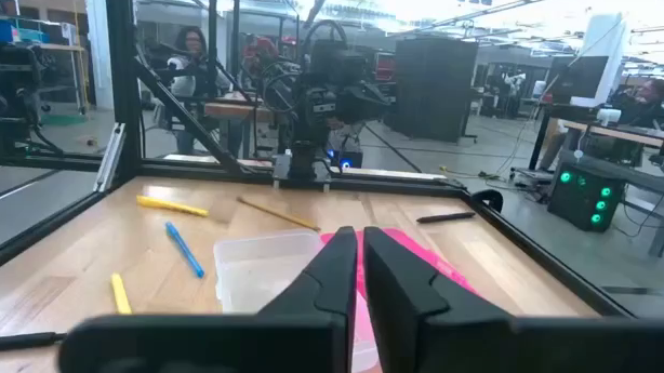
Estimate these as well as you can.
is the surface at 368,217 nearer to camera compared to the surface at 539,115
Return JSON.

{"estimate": true}

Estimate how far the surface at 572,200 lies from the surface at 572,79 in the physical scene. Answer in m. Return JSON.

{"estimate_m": 1.513}

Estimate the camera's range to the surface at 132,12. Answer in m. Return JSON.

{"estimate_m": 0.644}

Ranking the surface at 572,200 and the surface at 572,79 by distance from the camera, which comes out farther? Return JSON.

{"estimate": "surface at 572,79"}

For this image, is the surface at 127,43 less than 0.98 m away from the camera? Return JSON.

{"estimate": true}

